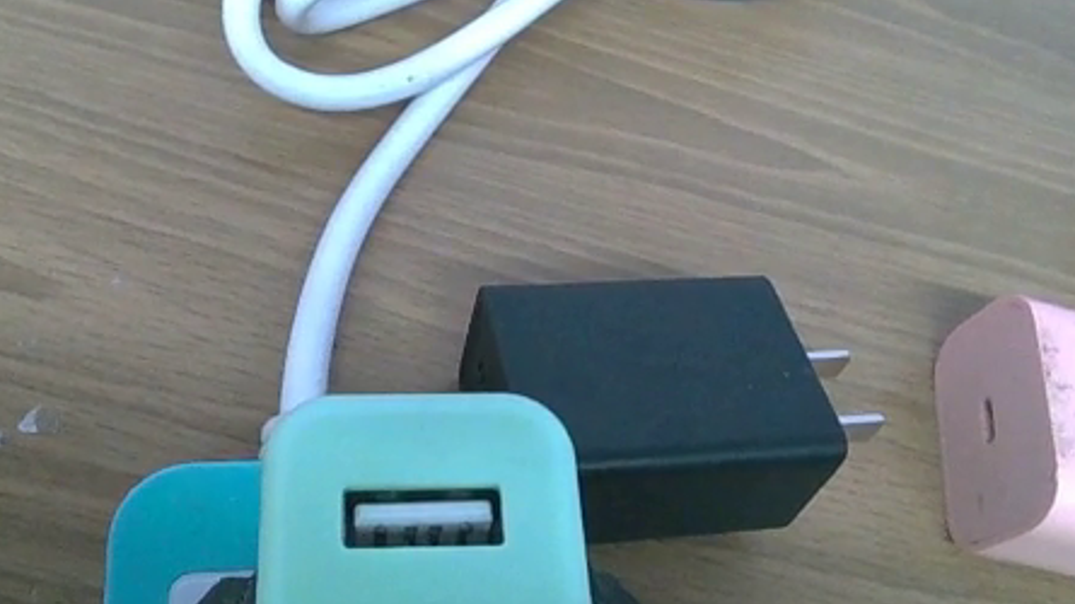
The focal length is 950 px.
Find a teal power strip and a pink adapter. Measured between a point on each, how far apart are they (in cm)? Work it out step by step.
Teal power strip: at (426, 597), depth ≈ 7.2 cm
Pink adapter: at (1066, 477), depth ≈ 13.9 cm
Offset across the image ≈ 9.6 cm
Depth offset = 13.9 − 7.2 = 6.7 cm
Distance = √(offset across the image² + depth offset²) = √(9.6² + 6.7²) = 11.7 cm
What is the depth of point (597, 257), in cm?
18.0
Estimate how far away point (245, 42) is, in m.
0.167
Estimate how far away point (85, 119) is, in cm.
18.1
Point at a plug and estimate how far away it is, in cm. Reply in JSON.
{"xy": [655, 404], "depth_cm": 13.3}
